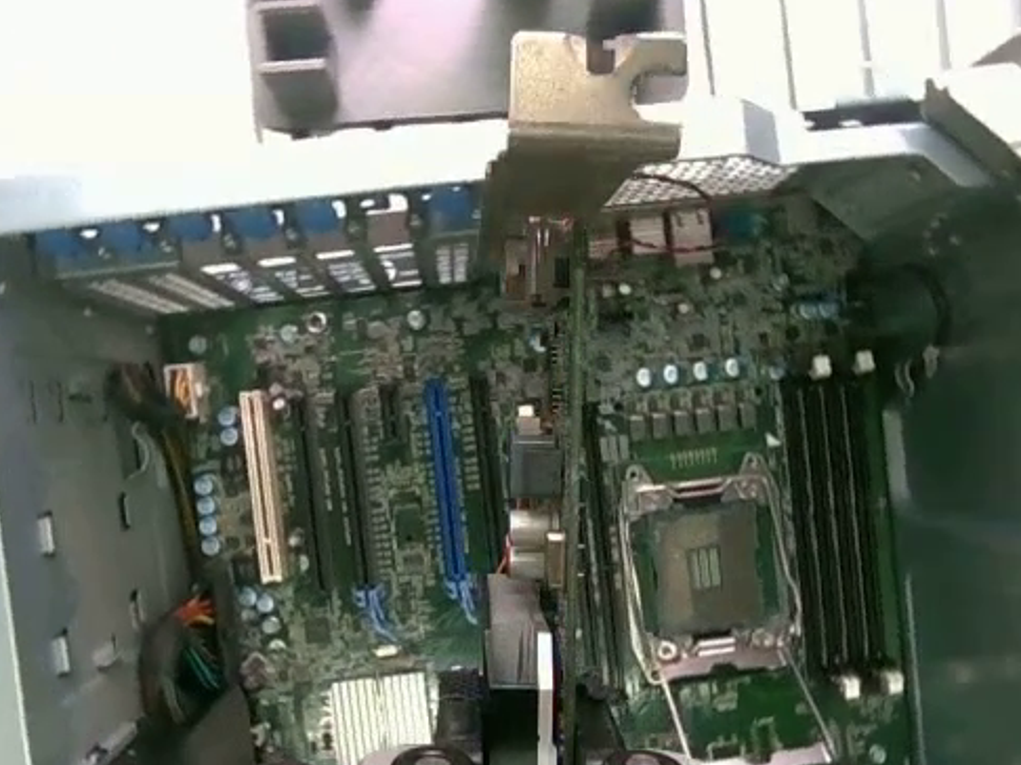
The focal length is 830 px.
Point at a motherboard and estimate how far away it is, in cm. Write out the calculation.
Pixel: (730, 610)
Edge pixels: (234, 579), (884, 491)
Span in the image = sqrt((884 - 234)**2 + (579 - 491)**2) = 656 px
Real span ~ 30.6 cm
Distance = focal length * real span / span in the image = 830 * 30.6 / 656 = 38.7 cm
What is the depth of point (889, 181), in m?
0.280
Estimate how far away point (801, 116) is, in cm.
24.8
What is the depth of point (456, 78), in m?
0.393
